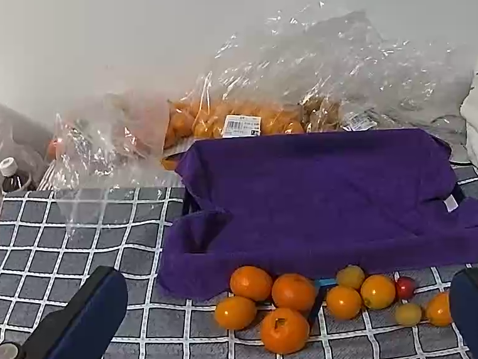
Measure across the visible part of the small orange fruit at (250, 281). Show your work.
True size ≈ 4.0 cm
Endpoints: (230, 276), (271, 288)
Size in pixels = √((271 - 230)² + (288 - 276)²) = 43 px
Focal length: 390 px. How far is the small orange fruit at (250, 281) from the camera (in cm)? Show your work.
Distance from the camera = focal length · true size / size in pixels = 390 · 4.0 / 43 = 36.3 cm
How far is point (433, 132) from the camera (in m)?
0.582
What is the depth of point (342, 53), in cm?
61.1
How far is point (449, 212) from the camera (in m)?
0.443
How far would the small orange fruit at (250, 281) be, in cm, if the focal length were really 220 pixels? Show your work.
Distance from the camera = focal length · true size / size in pixels = 220 · 4.0 / 43 = 20.5 cm
